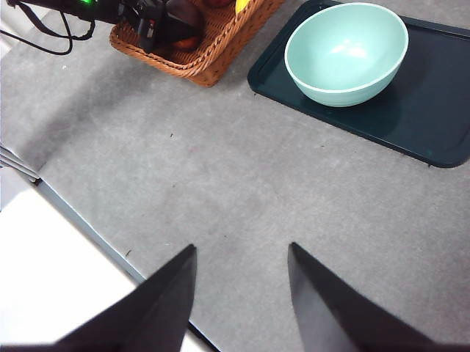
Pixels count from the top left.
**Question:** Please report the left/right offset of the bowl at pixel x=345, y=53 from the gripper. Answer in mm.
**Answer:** 122 millimeters right

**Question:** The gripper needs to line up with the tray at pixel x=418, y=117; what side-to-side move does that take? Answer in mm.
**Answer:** 180 millimeters right

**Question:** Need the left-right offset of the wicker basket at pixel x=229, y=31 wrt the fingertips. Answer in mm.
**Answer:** 14 millimeters left

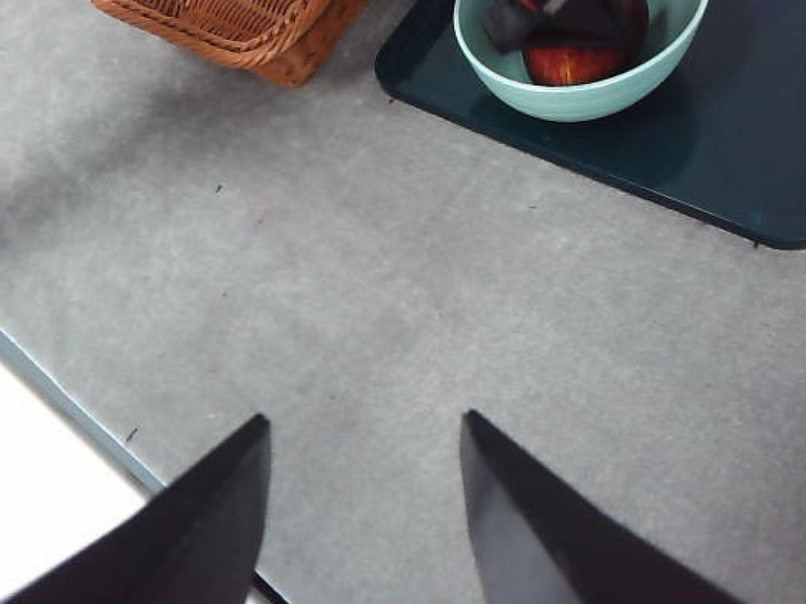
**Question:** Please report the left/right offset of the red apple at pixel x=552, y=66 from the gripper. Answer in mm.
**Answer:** 94 millimeters right

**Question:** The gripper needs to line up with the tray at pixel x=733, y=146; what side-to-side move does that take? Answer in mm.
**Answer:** 178 millimeters right

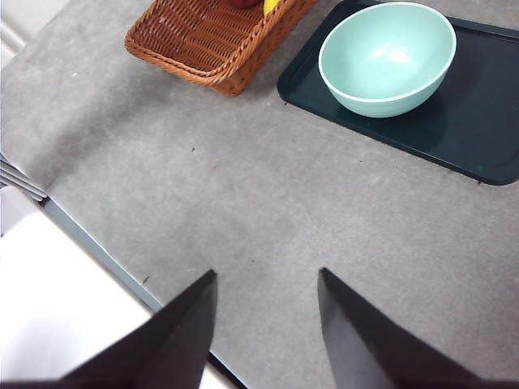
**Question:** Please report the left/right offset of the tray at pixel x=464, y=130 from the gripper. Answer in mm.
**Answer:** 181 millimeters right

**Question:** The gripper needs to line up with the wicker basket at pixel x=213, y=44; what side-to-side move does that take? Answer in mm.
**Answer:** 71 millimeters left

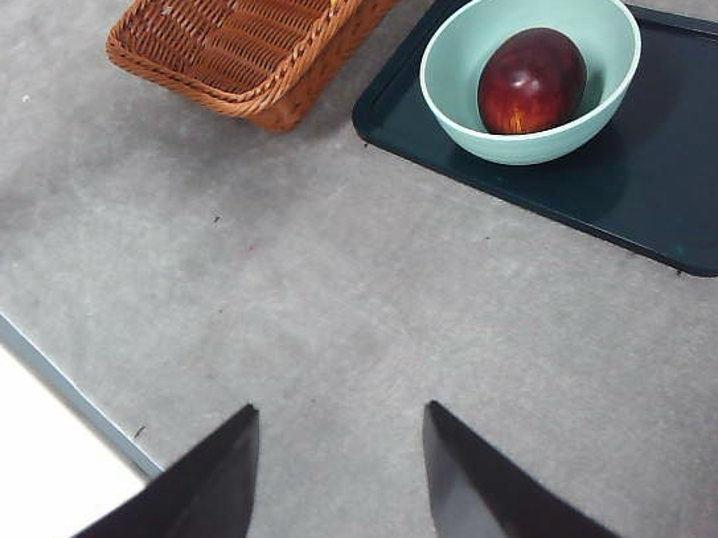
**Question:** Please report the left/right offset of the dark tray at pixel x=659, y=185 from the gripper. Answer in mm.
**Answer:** 180 millimeters right

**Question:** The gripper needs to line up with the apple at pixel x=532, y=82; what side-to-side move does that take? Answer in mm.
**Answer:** 108 millimeters right

